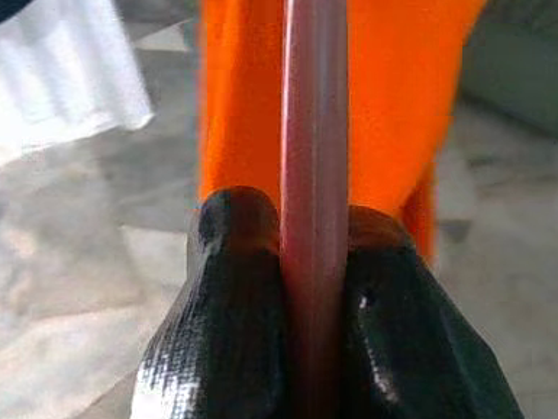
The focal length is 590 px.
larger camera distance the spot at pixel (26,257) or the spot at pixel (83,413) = spot at pixel (26,257)
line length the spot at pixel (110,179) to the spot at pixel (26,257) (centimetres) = 18.8
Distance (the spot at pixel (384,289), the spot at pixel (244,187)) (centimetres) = 3.4
